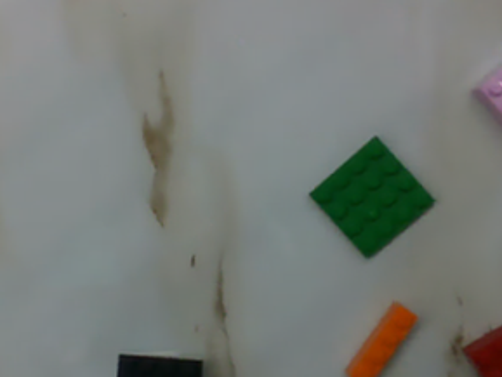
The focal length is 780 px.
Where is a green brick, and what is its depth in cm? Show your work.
Pixel: (370, 195)
Opposite edges: (343, 165), (402, 232)
Apparent size = √((402 - 343)² + (232 - 165)²) = 89 px
Physical size ≈ 3.2 cm
Depth = focal length · physical size / apparent size = 780 · 3.2 / 89 = 28.0 cm
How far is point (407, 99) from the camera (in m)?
0.284
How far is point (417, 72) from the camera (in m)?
0.284
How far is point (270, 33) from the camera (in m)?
0.287
